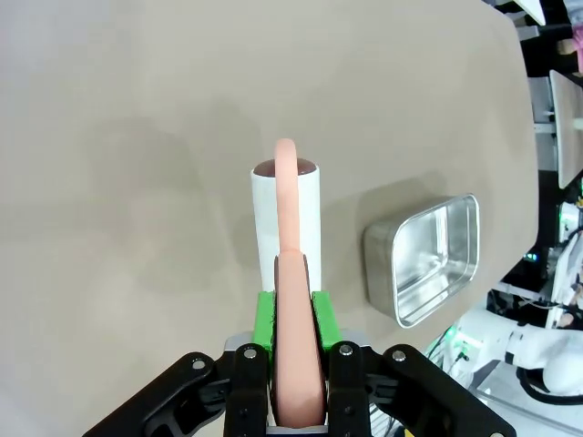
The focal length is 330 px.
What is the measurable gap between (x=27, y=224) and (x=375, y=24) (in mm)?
414

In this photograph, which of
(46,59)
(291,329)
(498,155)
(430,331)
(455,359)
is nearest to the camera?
(291,329)

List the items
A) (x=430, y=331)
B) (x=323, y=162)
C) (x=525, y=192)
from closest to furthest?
1. (x=323, y=162)
2. (x=430, y=331)
3. (x=525, y=192)

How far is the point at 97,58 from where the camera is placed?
20.5 cm

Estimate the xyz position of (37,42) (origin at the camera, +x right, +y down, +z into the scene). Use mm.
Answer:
(-198, -142, 175)

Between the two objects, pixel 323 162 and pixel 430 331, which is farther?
pixel 430 331

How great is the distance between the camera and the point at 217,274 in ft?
0.920

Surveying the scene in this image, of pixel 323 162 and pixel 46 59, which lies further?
pixel 323 162

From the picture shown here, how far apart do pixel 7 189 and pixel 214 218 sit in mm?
175

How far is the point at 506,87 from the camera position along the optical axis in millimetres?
549

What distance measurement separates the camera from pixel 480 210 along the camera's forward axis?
0.506 metres

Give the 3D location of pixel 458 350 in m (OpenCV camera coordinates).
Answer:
(0.446, 0.338, 0.756)

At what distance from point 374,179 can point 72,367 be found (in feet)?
1.176

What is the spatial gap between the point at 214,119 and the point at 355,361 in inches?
8.96

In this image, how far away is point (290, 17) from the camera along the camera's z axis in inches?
11.21

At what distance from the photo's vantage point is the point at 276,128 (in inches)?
11.53

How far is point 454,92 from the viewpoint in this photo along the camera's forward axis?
1.432 ft

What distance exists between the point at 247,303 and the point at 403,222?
0.562 feet

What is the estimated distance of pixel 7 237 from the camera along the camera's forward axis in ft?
0.607

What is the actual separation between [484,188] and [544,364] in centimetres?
46.4

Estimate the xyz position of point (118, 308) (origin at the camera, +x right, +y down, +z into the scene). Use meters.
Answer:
(-0.139, 0.069, 0.238)

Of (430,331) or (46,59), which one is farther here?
(430,331)

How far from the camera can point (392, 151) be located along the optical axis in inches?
14.71
